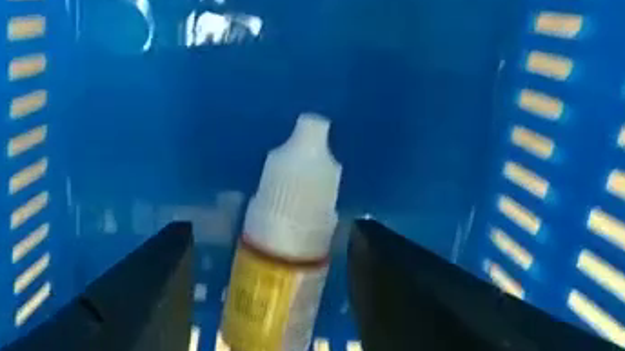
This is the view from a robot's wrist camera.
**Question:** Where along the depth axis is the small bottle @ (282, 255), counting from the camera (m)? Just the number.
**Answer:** 0.113

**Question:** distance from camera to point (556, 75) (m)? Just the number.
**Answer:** 0.114

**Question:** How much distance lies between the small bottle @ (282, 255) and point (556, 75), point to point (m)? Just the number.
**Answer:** 0.060

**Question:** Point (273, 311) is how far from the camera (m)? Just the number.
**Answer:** 0.116

